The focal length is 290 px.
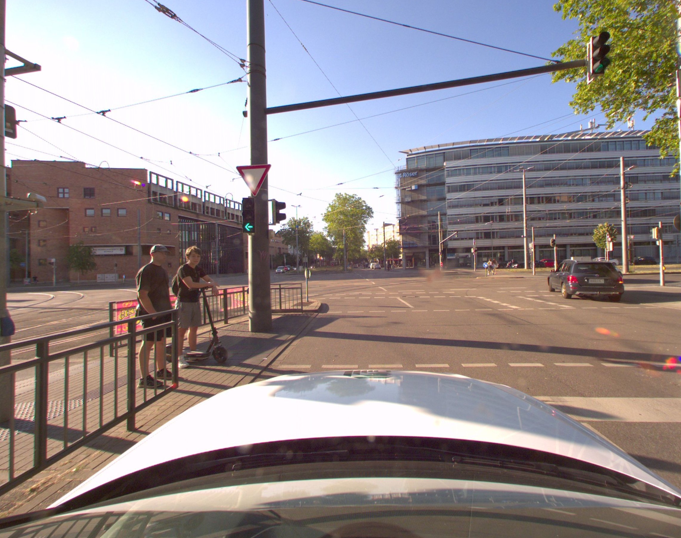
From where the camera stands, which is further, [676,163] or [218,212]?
[218,212]

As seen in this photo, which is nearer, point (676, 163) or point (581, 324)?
point (581, 324)

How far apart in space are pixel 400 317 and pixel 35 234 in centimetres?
7185

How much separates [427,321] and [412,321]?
401 mm

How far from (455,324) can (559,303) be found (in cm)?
600

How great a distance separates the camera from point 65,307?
14.9 metres

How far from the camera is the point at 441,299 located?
12.1 meters

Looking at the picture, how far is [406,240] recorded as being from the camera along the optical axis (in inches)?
2462

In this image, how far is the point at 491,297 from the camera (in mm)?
12089

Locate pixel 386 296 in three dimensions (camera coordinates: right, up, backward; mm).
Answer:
(2230, -1273, -13625)

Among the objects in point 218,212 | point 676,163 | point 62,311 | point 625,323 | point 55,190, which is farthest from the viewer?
point 218,212

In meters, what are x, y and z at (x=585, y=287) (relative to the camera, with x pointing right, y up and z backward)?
(9.19, -0.68, -10.11)

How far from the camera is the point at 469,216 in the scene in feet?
185

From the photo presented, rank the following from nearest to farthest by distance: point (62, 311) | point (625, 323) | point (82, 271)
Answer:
point (625, 323), point (62, 311), point (82, 271)

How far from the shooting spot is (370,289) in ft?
57.9

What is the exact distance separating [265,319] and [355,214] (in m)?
58.8

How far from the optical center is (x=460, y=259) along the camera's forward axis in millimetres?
59049

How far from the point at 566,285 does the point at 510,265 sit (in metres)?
39.7

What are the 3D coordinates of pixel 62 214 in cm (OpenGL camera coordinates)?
(-4980, 990, -5646)

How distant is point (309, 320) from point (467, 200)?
188ft

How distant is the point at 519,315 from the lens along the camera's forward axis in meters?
8.02

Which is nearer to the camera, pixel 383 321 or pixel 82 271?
pixel 383 321

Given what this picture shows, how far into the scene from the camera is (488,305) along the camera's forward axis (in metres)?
10.1
